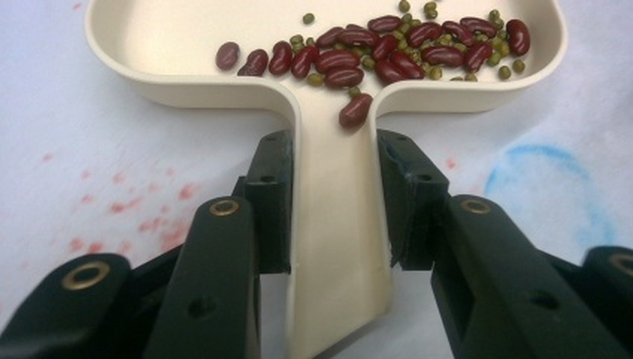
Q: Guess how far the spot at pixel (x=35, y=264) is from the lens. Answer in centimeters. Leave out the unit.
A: 11.0
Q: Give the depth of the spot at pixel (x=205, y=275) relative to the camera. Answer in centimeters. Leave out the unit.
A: 5.3
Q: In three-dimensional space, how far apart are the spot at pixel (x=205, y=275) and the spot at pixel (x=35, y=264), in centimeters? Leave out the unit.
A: 9.8
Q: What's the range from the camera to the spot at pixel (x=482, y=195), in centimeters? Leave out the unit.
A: 11.8
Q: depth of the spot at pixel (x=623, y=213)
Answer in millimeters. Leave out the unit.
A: 115
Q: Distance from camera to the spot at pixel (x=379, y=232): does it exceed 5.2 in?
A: no
